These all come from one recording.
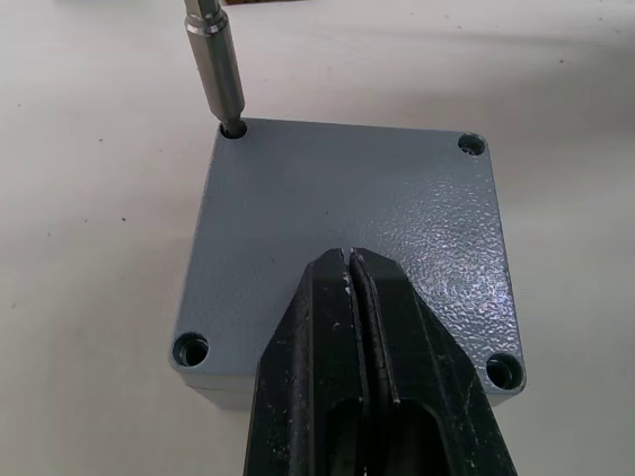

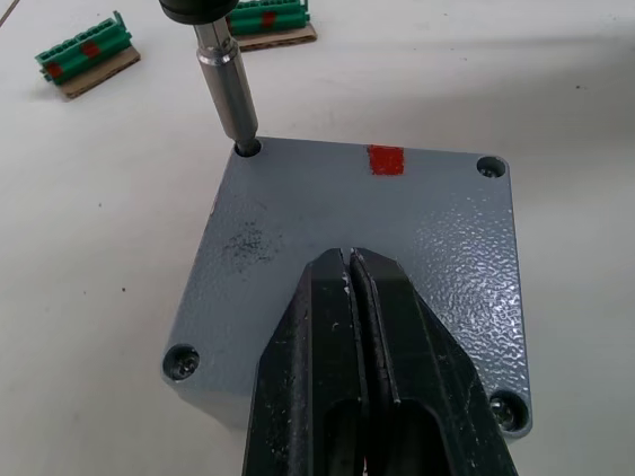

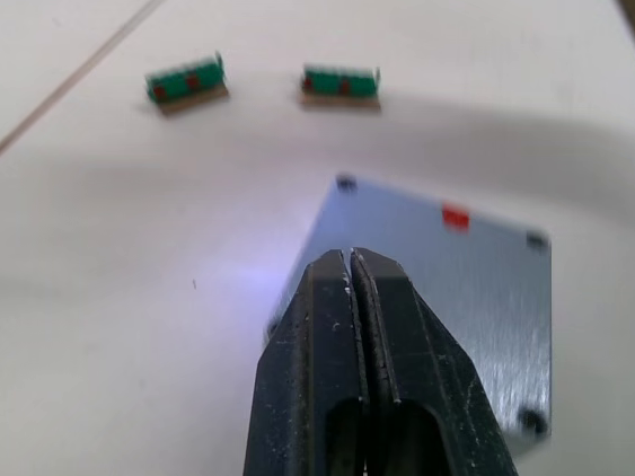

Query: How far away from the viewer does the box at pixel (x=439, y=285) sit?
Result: The estimated depth of the box at pixel (x=439, y=285) from the camera is 13.0 cm.
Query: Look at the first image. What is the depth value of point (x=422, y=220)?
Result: The range from the camera to point (x=422, y=220) is 11.0 cm.
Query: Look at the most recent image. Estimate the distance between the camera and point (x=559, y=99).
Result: The camera sees point (x=559, y=99) at a depth of 30.9 cm.
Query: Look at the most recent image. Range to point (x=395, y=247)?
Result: The photo places point (x=395, y=247) at a depth of 13.6 cm.
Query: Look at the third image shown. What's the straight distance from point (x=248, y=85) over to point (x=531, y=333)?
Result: The direct distance between point (x=248, y=85) and point (x=531, y=333) works out to 22.4 cm.
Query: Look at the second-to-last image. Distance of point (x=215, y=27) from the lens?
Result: The distance from the camera to point (x=215, y=27) is 9.2 cm.
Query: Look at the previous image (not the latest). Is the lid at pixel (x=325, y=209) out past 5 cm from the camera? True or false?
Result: true
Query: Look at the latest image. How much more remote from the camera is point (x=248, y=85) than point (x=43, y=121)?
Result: The range offset of point (x=248, y=85) beyond point (x=43, y=121) is 3.8 cm.
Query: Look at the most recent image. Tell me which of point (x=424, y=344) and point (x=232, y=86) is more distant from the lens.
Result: From the camera's viewpoint, the farther of point (x=424, y=344) and point (x=232, y=86) is point (x=232, y=86).
